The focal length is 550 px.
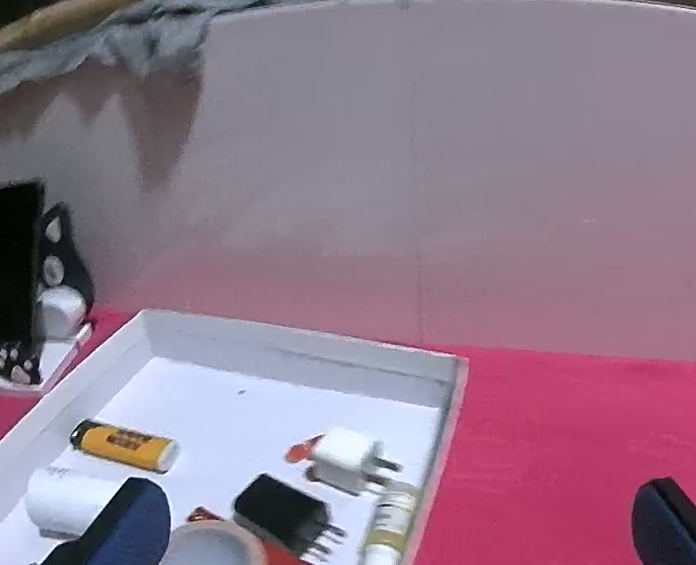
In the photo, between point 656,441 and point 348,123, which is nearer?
point 656,441

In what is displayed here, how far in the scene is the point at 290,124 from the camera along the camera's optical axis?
36.2 centimetres

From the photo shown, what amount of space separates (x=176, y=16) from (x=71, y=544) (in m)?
0.359

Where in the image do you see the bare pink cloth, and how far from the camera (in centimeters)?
[675,432], 28.7 centimeters

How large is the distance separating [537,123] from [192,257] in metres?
0.279

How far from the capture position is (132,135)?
1.306 ft

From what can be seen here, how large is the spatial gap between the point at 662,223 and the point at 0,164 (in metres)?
0.563

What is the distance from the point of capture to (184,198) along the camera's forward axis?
411 millimetres

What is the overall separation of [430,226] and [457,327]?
0.079 m

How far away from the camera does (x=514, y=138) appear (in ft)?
1.061

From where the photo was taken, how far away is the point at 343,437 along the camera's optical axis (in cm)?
28.8

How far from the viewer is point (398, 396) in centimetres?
34.5

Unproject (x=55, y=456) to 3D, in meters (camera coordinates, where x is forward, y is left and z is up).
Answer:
(0.319, 0.197, -0.111)

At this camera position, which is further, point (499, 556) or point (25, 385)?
point (25, 385)

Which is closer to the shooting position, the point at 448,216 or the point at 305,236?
the point at 448,216

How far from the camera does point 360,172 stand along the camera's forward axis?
363 mm

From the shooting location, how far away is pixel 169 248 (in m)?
0.436

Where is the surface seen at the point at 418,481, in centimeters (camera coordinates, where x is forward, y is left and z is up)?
(28.7, -3.8, -10.9)
